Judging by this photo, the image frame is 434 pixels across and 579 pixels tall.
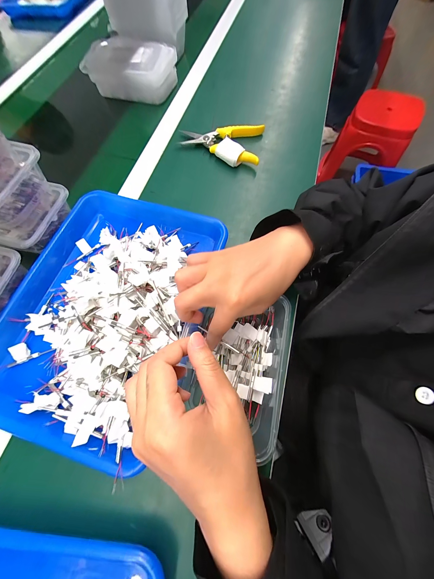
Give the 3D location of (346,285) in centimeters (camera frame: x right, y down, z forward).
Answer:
(13.3, -0.4, 21.7)

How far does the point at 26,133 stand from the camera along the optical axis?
2.990 feet

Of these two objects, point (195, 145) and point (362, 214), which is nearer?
point (362, 214)

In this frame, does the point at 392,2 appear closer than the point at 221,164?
No

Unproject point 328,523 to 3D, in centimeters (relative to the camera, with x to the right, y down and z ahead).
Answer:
(9.9, 20.8, 18.8)

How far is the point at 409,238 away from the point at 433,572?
0.645 ft

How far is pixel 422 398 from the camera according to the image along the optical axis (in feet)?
0.54

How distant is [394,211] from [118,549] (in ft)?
1.42

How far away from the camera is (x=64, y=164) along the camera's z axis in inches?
41.60

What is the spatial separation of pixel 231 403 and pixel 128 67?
0.63 metres

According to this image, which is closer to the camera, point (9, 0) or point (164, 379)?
point (164, 379)

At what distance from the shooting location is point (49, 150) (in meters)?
0.98

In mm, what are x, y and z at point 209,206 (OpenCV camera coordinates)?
(-17, -193, 491)

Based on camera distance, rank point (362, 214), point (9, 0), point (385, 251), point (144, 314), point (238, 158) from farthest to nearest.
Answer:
point (9, 0) → point (238, 158) → point (362, 214) → point (144, 314) → point (385, 251)

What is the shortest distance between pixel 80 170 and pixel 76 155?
0.08 m

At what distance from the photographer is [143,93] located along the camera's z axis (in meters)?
0.47

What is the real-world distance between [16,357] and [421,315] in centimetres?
43.1

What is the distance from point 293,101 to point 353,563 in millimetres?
705

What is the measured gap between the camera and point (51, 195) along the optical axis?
318 mm

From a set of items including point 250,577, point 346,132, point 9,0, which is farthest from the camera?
point 346,132

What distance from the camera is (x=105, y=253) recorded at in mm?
313

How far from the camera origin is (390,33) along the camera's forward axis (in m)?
1.13

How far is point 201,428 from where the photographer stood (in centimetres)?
13.0
